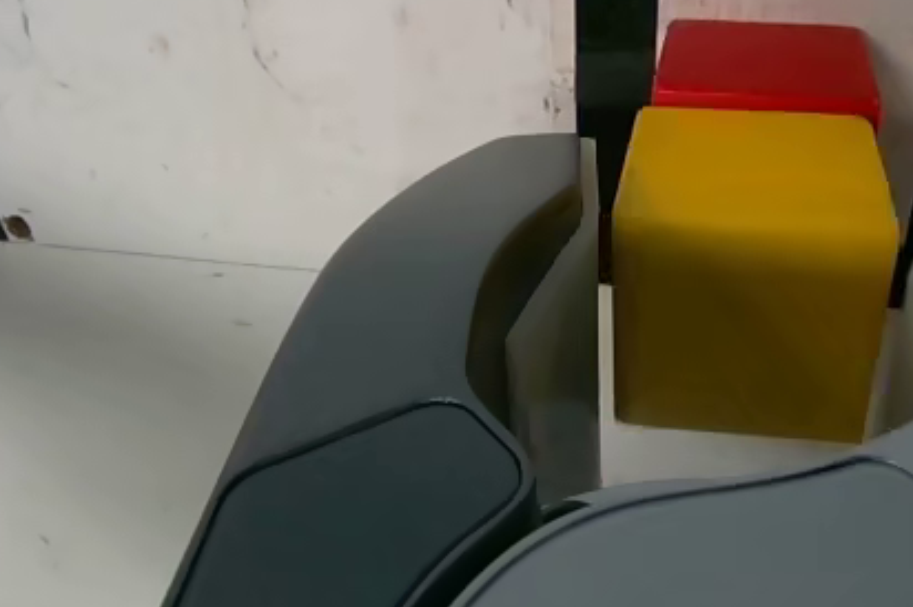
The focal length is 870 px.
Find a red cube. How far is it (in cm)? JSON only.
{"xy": [716, 63], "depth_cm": 16.4}
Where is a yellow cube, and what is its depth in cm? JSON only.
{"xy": [752, 220], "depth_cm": 11.6}
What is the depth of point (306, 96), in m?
0.21
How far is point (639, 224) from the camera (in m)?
0.12
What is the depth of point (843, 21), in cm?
18.2
